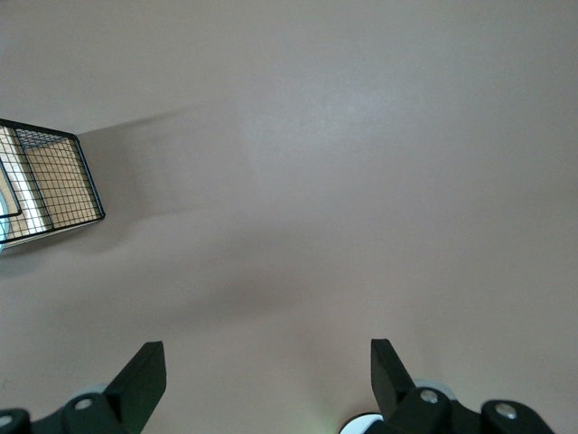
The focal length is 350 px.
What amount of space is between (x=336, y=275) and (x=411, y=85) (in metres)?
0.37

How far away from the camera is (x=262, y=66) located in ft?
2.01

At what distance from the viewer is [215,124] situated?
2.049 feet

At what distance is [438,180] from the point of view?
2.104 ft

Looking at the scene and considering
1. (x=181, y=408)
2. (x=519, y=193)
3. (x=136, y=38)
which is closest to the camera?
(x=136, y=38)

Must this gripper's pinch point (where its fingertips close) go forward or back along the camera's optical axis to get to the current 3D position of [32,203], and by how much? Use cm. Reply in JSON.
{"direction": "forward", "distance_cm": 31.3}

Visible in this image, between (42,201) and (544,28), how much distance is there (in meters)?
0.86

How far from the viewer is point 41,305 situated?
666mm

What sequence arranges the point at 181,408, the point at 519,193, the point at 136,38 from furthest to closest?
the point at 181,408 → the point at 519,193 → the point at 136,38

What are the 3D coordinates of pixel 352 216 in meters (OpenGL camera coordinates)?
(0.114, 0.004, -0.649)

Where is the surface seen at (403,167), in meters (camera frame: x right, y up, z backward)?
(0.205, 0.093, -0.638)

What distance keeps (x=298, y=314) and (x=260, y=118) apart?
372 mm

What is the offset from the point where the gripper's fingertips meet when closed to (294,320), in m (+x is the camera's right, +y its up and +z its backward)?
(0.018, -0.138, -0.512)

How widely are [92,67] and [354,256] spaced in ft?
1.90

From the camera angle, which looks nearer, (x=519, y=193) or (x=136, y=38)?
(x=136, y=38)

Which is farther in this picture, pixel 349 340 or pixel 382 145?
pixel 349 340

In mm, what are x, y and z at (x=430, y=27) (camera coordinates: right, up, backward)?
(243, 333, -605)

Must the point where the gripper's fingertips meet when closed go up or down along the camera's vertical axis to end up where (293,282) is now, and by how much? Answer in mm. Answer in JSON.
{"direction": "down", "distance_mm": 62}

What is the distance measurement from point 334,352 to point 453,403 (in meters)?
0.62

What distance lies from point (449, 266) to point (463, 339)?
15.4cm

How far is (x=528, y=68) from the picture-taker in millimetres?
616

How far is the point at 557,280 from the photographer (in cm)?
67.0

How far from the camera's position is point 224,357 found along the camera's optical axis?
0.69 metres

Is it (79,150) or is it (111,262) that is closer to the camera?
(79,150)

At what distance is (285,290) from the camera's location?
66.8 centimetres

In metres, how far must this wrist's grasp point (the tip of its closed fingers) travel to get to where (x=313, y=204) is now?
0.49

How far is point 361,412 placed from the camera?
70.5cm
